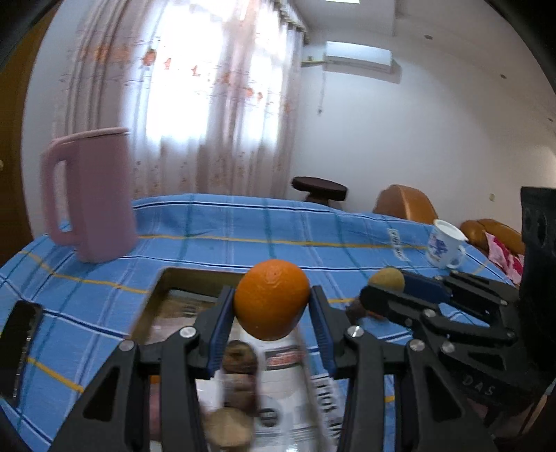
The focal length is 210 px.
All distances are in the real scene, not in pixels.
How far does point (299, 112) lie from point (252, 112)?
981mm

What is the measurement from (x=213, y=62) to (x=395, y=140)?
2083 mm

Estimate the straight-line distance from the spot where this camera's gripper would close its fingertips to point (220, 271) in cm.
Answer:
11.9

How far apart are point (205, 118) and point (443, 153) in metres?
2.577

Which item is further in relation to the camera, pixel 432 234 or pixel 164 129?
pixel 164 129

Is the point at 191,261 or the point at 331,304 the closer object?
the point at 331,304

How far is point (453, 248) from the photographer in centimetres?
36.8

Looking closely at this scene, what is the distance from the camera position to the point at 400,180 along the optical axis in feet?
6.975

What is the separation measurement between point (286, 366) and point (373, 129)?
2.608 metres

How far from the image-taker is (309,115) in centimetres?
225.5

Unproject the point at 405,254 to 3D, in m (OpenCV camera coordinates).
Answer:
(0.320, 0.040, 0.438)

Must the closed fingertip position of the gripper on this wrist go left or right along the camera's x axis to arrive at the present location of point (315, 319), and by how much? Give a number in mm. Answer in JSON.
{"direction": "right", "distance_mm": 21}

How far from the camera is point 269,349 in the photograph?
0.195m

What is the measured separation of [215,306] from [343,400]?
0.512 feet

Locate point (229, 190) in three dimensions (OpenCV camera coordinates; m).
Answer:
(-0.328, -0.365, 1.582)

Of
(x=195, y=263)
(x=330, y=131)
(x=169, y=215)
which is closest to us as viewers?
(x=195, y=263)

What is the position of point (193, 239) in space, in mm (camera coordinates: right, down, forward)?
(-145, 3, 375)

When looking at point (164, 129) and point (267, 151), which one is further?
point (267, 151)

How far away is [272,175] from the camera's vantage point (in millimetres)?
2234

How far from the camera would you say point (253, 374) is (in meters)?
0.167

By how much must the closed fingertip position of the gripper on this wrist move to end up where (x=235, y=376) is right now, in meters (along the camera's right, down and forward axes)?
(-0.031, 0.083, 0.022)

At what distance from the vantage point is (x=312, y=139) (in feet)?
7.754

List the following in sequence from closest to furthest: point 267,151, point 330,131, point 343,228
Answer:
1. point 343,228
2. point 267,151
3. point 330,131

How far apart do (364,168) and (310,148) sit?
69.5cm

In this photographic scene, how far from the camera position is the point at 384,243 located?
1.464 ft

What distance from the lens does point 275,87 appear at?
5.680 feet

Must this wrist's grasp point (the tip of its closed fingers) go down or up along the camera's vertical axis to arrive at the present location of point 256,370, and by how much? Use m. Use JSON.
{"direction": "down", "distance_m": 0.087}
